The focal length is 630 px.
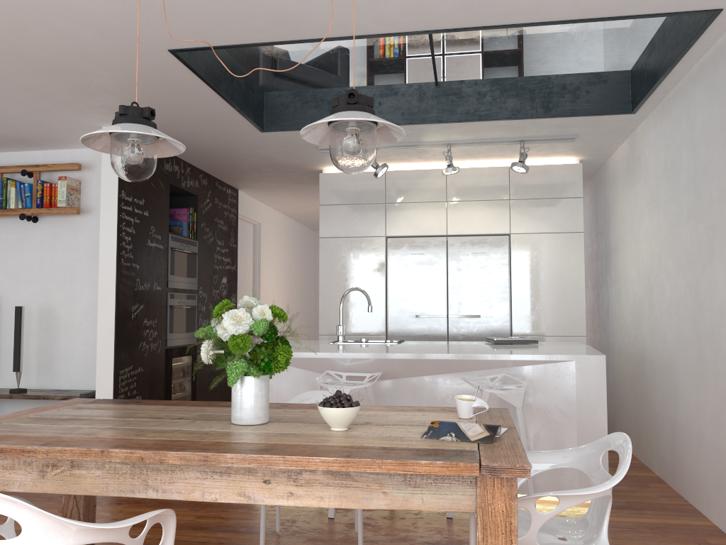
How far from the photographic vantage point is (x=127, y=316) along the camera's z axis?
15.6 feet

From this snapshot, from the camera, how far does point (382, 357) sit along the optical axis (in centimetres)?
385

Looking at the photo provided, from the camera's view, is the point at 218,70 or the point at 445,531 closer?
the point at 445,531

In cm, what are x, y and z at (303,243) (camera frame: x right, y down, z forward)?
(-94, -47, 995)

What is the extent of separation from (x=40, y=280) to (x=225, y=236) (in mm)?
1936

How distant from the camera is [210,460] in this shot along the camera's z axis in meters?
1.72

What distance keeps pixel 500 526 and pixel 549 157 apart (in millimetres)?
4540

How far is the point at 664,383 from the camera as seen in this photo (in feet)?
13.6

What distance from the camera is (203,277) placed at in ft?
20.1

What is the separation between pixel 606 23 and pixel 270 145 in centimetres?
272

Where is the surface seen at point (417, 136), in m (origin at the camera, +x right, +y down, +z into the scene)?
(0.43, -1.07, 4.97)

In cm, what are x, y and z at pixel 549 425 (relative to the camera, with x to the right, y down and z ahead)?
(109, 89, 368)

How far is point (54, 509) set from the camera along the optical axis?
11.8 feet

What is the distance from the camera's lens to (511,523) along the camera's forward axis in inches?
63.8

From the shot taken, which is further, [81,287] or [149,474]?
[81,287]

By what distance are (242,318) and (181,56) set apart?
192 centimetres

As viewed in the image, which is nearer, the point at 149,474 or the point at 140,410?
the point at 149,474

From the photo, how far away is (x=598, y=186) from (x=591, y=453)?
4.42 meters

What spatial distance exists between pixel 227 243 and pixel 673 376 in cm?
452

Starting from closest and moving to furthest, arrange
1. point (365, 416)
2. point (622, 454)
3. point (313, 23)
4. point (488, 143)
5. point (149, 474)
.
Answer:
1. point (149, 474)
2. point (622, 454)
3. point (365, 416)
4. point (313, 23)
5. point (488, 143)

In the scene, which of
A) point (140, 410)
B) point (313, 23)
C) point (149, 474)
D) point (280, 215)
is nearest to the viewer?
point (149, 474)

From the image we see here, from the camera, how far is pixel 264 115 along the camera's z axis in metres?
4.81

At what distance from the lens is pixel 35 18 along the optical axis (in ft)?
9.73
